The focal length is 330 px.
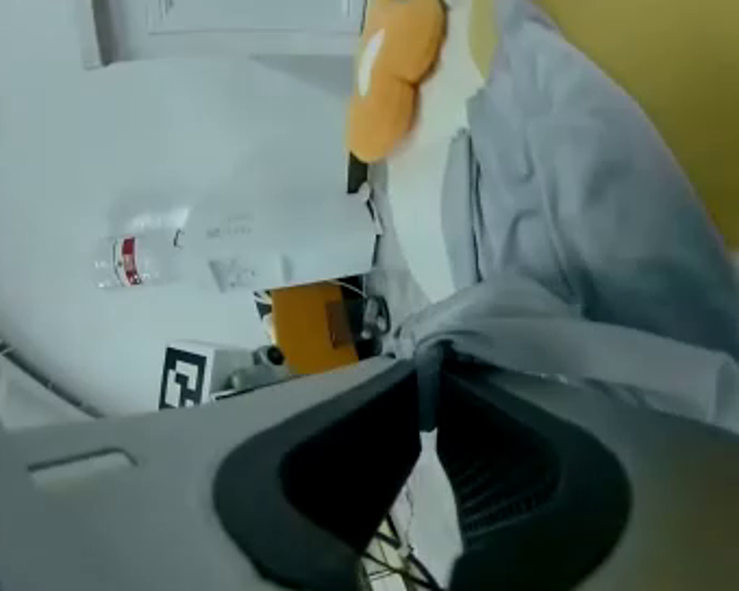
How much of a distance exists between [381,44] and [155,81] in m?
1.007

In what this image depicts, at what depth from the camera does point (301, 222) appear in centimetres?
140.3

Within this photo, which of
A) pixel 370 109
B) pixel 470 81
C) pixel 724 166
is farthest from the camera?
pixel 370 109

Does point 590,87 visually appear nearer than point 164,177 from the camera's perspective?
Yes

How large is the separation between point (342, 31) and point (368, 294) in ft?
4.417

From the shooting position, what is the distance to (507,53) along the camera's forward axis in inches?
6.11

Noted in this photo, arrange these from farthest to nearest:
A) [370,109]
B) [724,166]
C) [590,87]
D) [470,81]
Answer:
[370,109], [470,81], [590,87], [724,166]

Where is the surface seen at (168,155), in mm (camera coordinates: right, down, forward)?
(-806, -494, 1136)

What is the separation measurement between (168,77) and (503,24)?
1.203 meters

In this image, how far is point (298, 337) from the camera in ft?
5.187

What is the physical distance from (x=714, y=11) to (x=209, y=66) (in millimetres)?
1261

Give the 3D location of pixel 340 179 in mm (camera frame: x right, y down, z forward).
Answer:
(-146, -523, 1449)

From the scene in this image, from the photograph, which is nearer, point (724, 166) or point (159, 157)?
point (724, 166)

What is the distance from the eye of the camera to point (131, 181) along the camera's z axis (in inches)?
46.69

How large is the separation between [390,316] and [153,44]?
128.6 cm

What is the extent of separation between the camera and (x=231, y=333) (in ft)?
7.601

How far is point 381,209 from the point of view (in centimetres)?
137.8

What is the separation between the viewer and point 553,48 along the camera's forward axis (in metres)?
0.124

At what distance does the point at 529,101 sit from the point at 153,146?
1.385 meters

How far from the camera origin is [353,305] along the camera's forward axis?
5.345ft

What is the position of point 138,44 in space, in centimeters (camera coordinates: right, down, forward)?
(-48.1, -44.2, 46.8)

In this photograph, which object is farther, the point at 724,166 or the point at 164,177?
the point at 164,177

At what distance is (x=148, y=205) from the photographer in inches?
51.24
